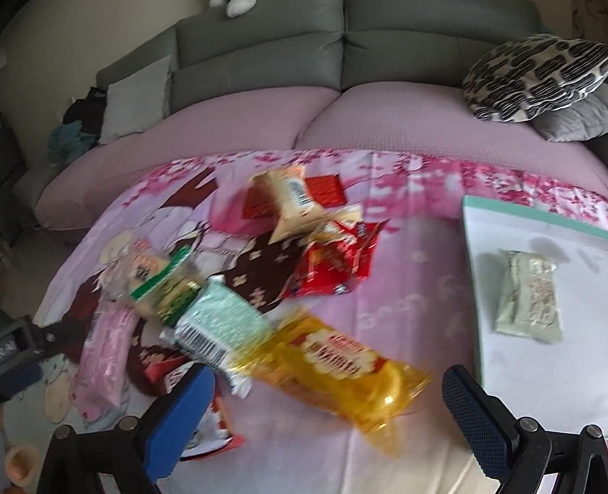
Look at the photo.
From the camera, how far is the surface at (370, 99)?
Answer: 23.8 inches.
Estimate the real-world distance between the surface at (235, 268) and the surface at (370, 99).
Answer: 22.4 inches.
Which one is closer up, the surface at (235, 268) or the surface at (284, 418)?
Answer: The surface at (284, 418).
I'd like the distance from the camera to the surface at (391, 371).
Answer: 5.2 inches.
